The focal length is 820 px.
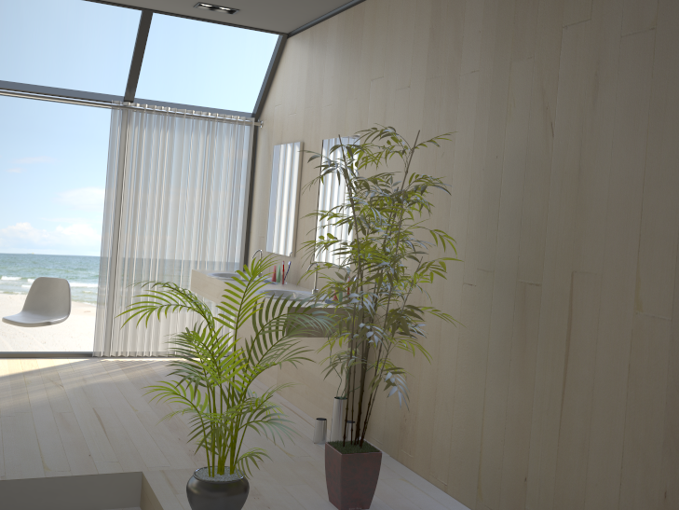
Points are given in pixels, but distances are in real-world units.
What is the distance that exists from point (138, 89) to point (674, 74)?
49.3ft

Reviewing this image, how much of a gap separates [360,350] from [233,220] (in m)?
2.61

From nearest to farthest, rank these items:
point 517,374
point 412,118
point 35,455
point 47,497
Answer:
point 517,374, point 47,497, point 35,455, point 412,118

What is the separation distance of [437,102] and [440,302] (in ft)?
3.50

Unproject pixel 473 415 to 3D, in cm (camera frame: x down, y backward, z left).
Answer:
(75, -389, -63)

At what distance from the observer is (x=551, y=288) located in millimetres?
3386

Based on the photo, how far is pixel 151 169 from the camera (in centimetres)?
690

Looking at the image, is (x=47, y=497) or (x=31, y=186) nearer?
(x=47, y=497)

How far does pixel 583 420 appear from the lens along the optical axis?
10.4ft

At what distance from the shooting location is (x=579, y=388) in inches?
126

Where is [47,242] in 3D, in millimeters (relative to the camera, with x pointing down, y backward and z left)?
(-246, -16420, 5676)

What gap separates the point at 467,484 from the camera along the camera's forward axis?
3913 mm

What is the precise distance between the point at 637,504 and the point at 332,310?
7.64 feet

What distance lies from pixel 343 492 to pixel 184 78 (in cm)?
1426

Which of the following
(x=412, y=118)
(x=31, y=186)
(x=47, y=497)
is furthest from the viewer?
(x=31, y=186)

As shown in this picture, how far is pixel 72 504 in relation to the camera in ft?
13.1

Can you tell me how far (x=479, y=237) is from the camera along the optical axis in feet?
12.8

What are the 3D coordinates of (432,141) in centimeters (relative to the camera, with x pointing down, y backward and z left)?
(-53, -381, -44)

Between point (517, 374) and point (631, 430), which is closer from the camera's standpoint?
point (631, 430)

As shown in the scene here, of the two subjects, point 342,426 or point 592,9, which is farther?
point 342,426

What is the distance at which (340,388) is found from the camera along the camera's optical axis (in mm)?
5002

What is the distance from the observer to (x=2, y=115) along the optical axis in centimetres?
1596

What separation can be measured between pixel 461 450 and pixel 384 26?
258cm
